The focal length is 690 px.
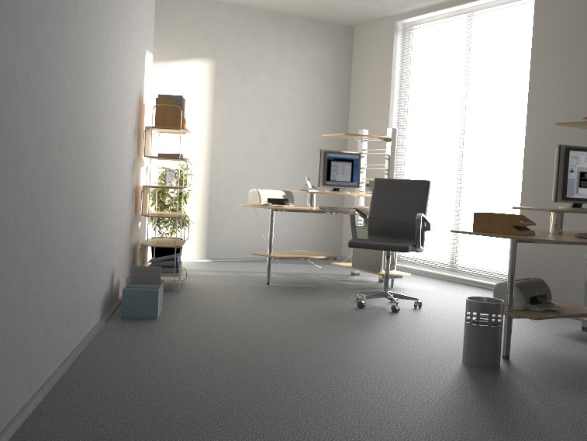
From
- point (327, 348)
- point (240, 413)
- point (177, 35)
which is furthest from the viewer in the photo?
point (177, 35)

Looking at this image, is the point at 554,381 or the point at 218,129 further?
the point at 218,129

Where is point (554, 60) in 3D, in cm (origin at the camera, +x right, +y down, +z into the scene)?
(238, -145, 633)

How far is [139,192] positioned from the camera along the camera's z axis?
614 centimetres

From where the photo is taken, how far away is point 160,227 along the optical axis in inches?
278

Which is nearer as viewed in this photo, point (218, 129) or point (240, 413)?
point (240, 413)

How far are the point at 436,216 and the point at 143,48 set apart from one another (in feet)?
12.4

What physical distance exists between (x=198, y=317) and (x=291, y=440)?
88.7 inches

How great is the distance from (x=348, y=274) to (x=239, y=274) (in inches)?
48.7

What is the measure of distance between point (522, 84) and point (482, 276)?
1965 mm

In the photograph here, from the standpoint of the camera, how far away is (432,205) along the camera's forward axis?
7.75 metres

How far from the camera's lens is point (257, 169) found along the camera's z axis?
8271mm

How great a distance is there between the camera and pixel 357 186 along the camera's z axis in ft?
23.1

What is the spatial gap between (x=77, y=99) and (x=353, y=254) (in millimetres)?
4100

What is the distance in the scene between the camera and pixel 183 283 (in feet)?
20.5

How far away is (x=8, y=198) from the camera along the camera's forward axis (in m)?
2.42

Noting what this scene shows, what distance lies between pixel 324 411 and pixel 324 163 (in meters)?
4.10

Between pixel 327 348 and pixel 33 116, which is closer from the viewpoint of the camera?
pixel 33 116

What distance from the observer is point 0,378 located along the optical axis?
2426 mm

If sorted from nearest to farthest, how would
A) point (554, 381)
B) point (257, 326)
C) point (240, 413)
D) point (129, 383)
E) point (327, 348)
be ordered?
point (240, 413) → point (129, 383) → point (554, 381) → point (327, 348) → point (257, 326)

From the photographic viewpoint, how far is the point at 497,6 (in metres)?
7.01

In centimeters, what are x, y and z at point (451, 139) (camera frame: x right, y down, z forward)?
(175, -90, 766)

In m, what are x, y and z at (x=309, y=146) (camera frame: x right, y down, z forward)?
(0.20, -0.93, 8.65)
